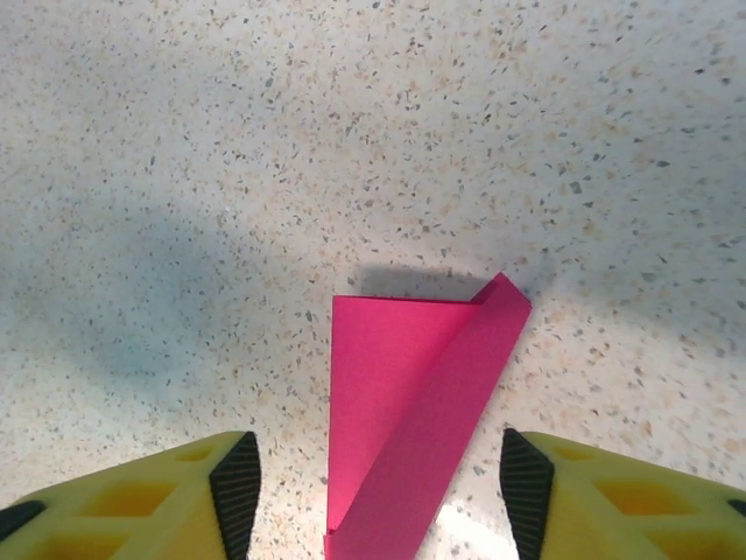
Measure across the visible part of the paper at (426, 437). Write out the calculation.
Actual span ≈ 9.0 cm
Endpoints: (424, 535), (431, 301)
Span in the image = sqrt((431 - 424)^2 + (535 - 301)^2) = 234 px
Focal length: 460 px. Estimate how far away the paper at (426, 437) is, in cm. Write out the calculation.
Depth = focal length * actual span / span in the image = 460 * 9.0 / 234 = 17.7 cm
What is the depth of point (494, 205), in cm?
17.9
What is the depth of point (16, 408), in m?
0.303
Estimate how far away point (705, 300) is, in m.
0.149
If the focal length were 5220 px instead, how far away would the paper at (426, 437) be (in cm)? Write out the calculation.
Depth = focal length * actual span / span in the image = 5220 * 9.0 / 234 = 200.8 cm
